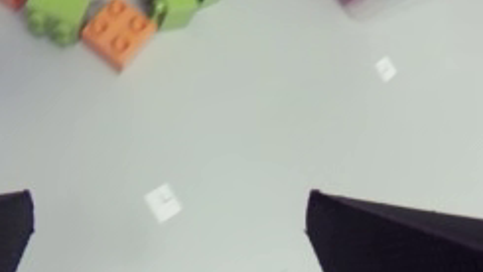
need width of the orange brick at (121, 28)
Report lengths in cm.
I'd estimate 3.1 centimeters.
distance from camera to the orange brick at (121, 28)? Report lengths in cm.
It's about 25.4 centimeters away.
